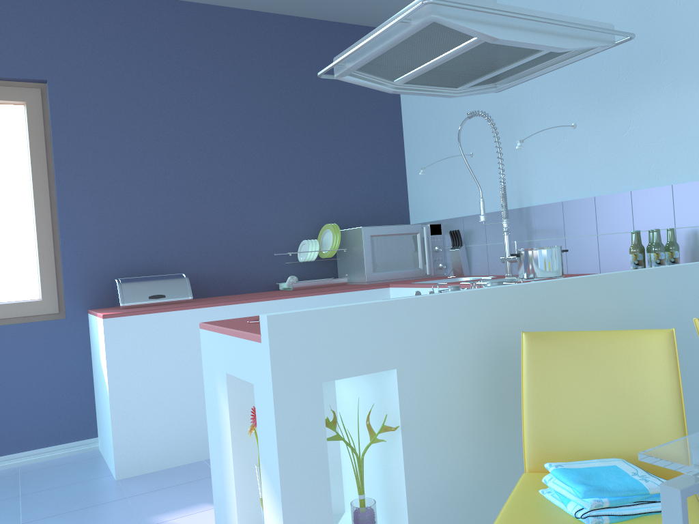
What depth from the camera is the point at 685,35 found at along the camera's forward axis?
2.49 metres

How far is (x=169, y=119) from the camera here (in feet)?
11.4

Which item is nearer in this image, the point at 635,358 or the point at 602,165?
the point at 635,358

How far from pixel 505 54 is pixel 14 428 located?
289 centimetres

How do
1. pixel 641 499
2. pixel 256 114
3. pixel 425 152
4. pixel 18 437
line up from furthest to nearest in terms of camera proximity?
pixel 425 152, pixel 256 114, pixel 18 437, pixel 641 499

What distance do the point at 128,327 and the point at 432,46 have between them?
1817mm

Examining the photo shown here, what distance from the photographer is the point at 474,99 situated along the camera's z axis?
11.9ft

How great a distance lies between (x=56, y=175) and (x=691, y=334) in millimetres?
3044

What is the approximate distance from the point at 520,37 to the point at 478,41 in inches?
4.9

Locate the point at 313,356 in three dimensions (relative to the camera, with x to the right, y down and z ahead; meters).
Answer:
(-0.09, 0.23, 1.46)

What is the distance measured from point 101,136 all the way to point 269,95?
3.45 feet

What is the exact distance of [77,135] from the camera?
3.25 metres

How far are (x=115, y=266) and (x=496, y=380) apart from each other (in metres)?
2.35

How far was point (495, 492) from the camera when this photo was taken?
1724mm

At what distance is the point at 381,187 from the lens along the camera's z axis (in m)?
4.18

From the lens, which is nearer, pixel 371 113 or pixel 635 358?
pixel 635 358

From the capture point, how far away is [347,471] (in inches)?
73.2

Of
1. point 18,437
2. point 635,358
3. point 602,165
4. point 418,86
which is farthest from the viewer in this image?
point 18,437

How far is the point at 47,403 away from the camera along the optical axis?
314 cm

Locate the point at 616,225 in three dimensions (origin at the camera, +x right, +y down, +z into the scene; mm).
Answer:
(1242, -170, 2813)

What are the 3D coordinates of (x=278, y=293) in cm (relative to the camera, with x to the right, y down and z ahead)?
(-40, 18, 339)

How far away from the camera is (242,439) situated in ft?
5.70

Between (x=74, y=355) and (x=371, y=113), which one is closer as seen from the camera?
(x=74, y=355)
